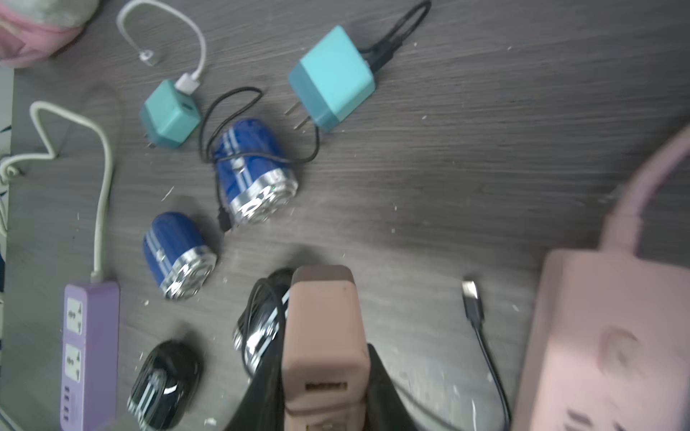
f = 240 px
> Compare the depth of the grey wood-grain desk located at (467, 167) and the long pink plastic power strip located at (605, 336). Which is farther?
grey wood-grain desk
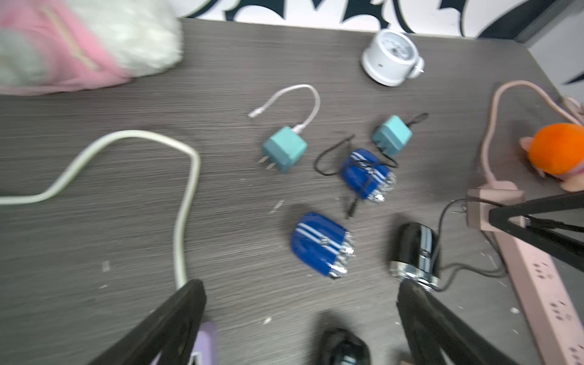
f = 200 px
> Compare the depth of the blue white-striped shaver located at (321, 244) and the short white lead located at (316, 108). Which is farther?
short white lead
